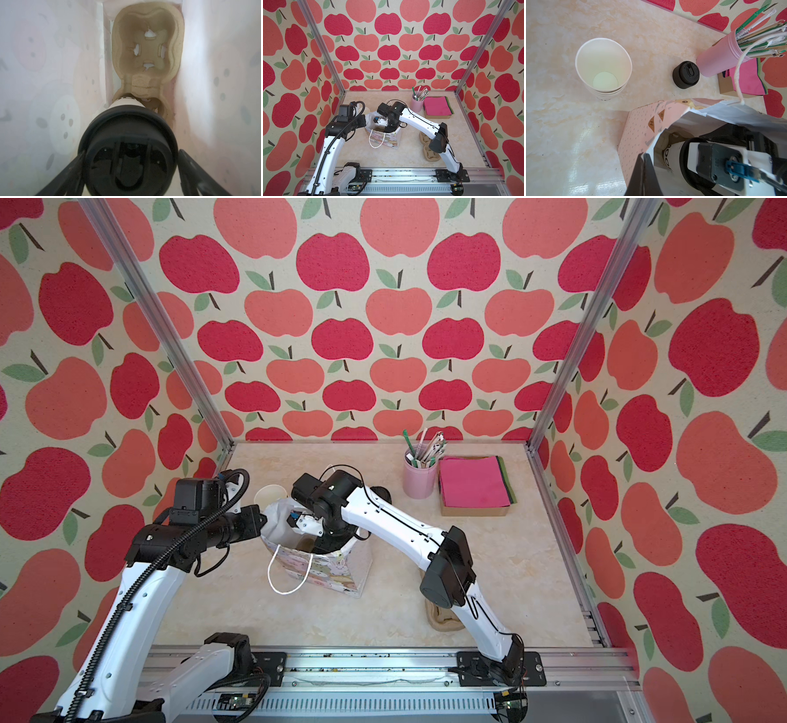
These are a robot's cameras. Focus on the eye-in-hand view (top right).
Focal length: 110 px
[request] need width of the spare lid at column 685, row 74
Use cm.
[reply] 9.5
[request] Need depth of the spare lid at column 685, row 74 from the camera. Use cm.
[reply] 37.6
